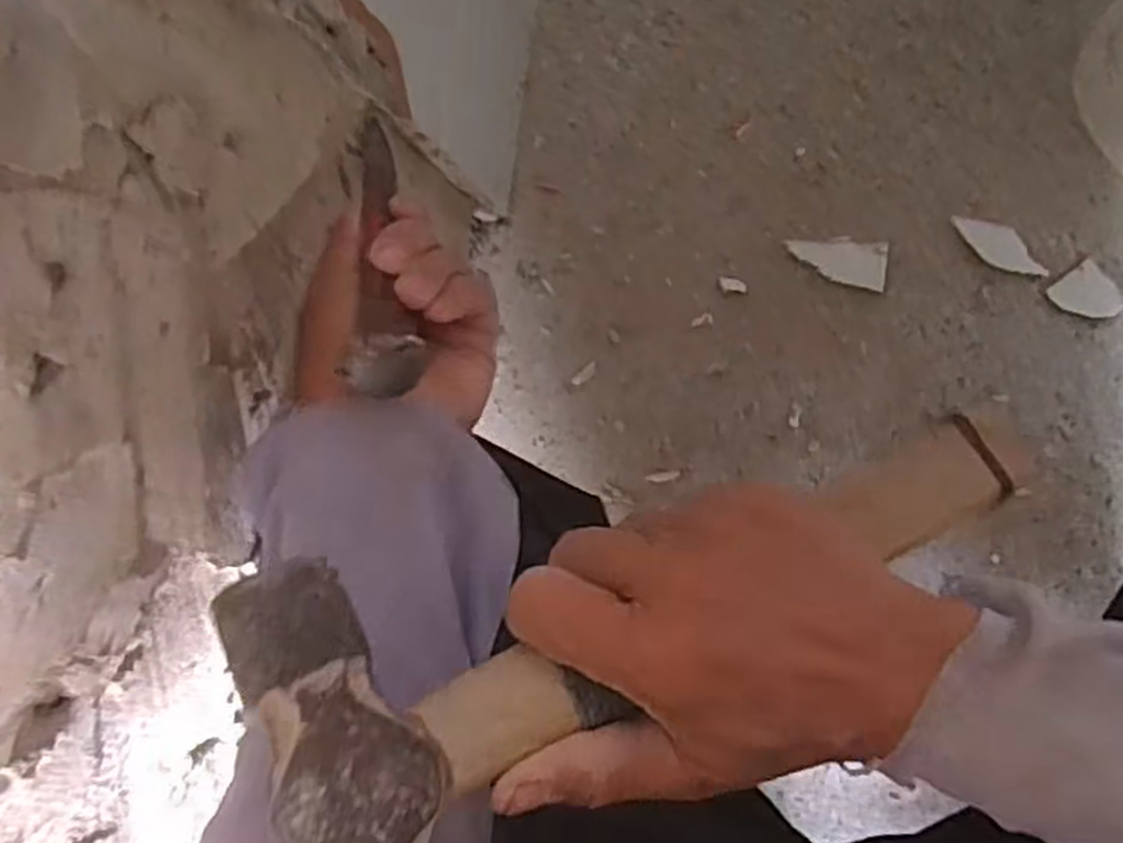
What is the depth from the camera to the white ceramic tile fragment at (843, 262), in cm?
63.5
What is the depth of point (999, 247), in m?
0.620
